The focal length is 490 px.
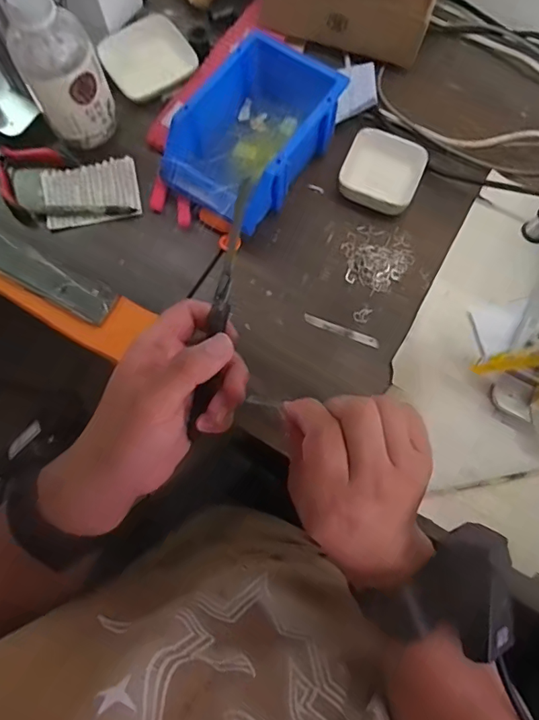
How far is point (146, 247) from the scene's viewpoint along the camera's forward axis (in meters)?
0.543

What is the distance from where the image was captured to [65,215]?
21.41 inches

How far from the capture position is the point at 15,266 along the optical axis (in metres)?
0.523

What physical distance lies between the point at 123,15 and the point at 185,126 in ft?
0.741

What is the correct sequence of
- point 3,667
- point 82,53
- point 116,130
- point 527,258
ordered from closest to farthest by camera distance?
point 3,667, point 82,53, point 527,258, point 116,130

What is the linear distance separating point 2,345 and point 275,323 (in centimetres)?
54.8

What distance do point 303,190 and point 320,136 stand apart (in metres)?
0.058

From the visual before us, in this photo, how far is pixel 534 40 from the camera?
60.7cm

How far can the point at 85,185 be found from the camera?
0.562 meters

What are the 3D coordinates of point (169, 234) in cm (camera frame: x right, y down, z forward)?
(-11.1, -13.9, 54.2)

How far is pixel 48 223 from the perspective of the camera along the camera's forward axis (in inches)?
21.64

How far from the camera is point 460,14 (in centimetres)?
64.0

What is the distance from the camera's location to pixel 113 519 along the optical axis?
0.335m

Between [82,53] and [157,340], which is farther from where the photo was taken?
[82,53]

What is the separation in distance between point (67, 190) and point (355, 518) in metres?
0.484

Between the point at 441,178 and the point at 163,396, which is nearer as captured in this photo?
the point at 163,396

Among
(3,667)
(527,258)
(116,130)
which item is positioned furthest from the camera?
(116,130)

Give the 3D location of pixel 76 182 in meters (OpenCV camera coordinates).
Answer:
(-0.220, -0.203, 0.561)

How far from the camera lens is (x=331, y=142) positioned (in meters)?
0.563

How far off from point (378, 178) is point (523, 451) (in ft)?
1.040

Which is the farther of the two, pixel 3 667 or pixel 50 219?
pixel 50 219

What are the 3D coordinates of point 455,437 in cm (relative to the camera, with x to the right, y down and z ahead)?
(18.3, 7.6, 48.2)

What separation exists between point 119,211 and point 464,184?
1.274 ft
